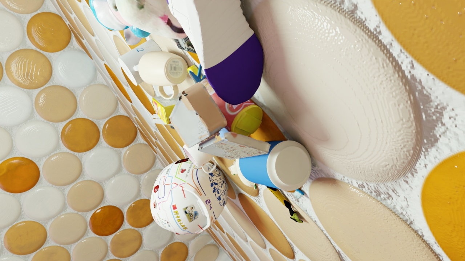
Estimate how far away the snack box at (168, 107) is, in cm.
81.4
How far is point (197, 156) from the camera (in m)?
0.973
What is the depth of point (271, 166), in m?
0.541
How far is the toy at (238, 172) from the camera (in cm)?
79.2
